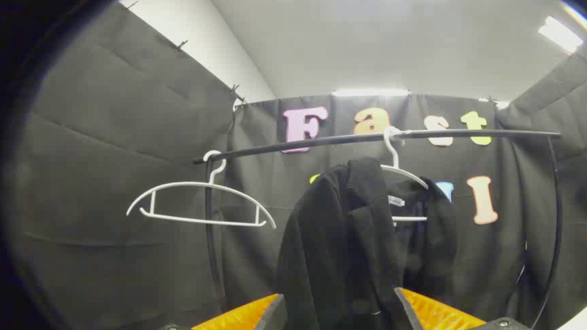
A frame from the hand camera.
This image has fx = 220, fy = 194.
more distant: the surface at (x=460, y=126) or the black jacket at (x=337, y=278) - the surface at (x=460, y=126)
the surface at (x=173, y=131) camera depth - 98.3 centimeters
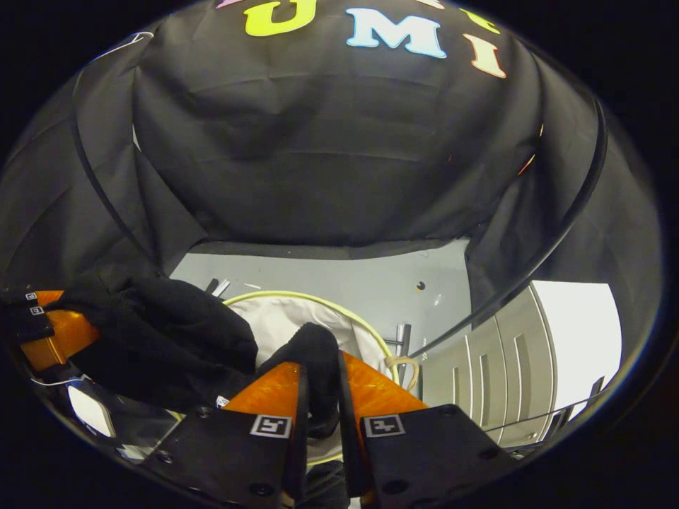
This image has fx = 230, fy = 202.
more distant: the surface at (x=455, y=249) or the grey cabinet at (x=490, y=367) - the surface at (x=455, y=249)
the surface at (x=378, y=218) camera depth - 92.4 centimeters
